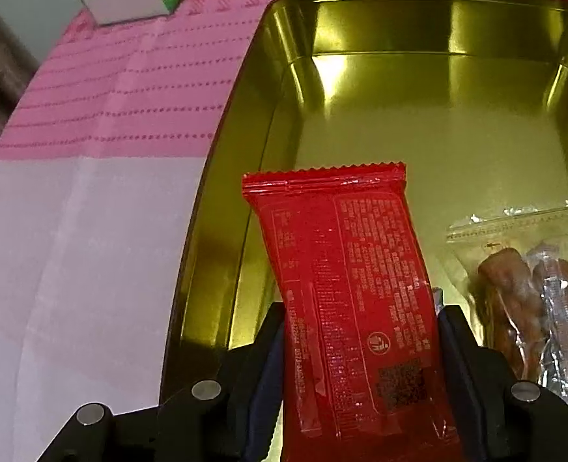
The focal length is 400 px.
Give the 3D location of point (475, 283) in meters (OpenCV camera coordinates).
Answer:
(0.075, 0.022, 0.144)

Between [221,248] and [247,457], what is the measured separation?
3.76 inches

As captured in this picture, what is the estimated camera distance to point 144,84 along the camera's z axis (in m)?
0.261

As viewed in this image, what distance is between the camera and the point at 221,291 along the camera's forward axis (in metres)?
0.158

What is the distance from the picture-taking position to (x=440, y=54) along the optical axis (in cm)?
19.8

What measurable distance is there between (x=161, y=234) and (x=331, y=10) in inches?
5.79

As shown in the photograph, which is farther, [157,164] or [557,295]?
[157,164]

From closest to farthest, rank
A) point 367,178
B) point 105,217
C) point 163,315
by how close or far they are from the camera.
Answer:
point 367,178, point 163,315, point 105,217

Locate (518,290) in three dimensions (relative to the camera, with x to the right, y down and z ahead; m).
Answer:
(0.084, 0.023, 0.126)

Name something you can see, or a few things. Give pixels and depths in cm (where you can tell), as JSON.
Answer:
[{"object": "red snack packet", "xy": [363, 329], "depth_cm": 11.7}, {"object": "clear bag", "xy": [532, 309]}]

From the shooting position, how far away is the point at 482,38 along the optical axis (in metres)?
0.179

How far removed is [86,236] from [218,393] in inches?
6.93

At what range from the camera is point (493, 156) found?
0.553ft

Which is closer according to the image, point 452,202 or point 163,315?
point 452,202

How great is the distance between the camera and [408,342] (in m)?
0.113

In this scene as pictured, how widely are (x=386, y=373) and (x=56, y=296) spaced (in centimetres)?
19.5

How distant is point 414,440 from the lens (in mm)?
99

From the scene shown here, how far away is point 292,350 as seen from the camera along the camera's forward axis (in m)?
0.116
